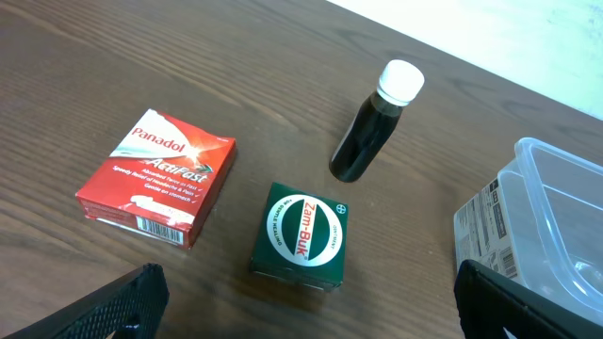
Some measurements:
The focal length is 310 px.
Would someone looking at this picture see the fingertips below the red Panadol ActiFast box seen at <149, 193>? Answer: yep
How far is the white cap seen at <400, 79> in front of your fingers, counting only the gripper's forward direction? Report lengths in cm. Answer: 15.4 centimeters
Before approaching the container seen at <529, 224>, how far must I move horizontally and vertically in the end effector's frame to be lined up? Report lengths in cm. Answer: 15.9 centimeters right and 5.5 centimeters down
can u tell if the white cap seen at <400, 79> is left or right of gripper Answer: right
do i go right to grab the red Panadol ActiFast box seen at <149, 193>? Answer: nope
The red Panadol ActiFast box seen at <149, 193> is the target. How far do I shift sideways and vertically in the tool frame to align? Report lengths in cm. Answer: 9.7 centimeters left and 2.7 centimeters down
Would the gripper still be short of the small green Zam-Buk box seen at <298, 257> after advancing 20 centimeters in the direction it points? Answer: nope
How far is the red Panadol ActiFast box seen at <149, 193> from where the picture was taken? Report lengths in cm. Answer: 19.4 centimeters
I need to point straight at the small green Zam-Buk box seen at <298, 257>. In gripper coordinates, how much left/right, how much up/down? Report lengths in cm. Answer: 0.3 centimeters left and 6.9 centimeters down
